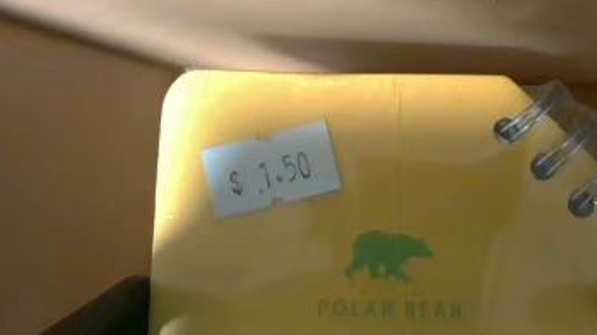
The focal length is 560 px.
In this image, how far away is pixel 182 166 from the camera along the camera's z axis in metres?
0.091

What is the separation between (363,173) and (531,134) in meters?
0.027

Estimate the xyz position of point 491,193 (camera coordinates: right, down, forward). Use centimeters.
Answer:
(3.0, 0.4, 8.3)

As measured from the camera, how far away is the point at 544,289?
0.080 meters

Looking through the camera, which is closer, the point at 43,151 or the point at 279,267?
the point at 279,267

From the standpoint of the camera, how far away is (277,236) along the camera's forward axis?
8.7cm

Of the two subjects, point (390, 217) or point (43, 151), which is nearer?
point (390, 217)

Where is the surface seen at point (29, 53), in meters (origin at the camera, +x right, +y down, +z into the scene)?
(-0.055, -0.024, 0.123)

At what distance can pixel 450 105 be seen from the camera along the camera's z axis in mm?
85

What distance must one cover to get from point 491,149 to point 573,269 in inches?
0.85

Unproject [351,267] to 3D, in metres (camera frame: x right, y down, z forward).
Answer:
(0.008, 0.015, 0.085)

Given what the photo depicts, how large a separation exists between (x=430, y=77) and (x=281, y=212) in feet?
0.104

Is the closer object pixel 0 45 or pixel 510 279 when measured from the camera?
pixel 510 279

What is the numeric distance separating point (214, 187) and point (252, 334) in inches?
0.89

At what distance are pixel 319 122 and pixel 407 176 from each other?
0.65 inches

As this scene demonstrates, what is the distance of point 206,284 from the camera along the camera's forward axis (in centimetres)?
8.7

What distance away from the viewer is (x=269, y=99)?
91 millimetres

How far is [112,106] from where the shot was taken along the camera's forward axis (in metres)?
0.150

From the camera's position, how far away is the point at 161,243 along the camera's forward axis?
0.295ft

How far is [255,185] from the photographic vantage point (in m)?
0.089

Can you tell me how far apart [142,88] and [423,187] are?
10.2 cm
